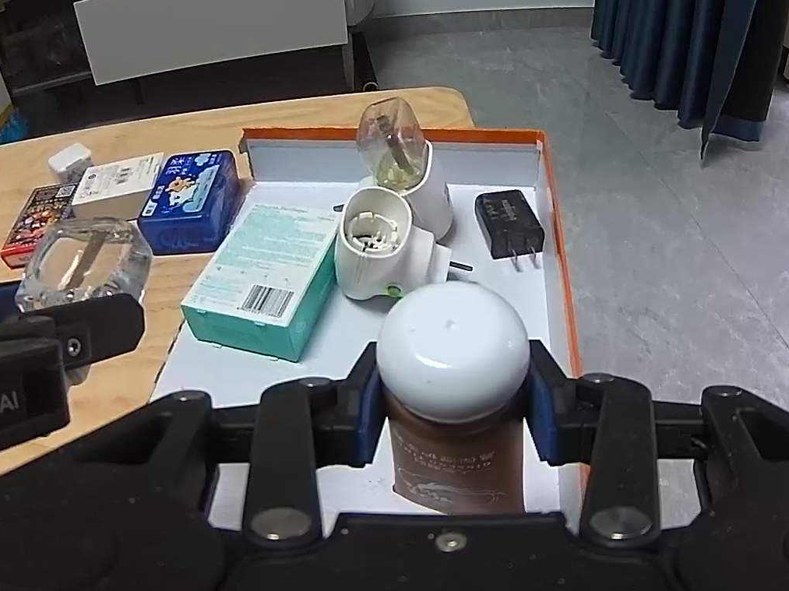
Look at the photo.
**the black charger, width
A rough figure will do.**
4 centimeters.

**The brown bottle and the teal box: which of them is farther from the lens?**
The teal box.

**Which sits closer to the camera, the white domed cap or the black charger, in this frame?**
The white domed cap.

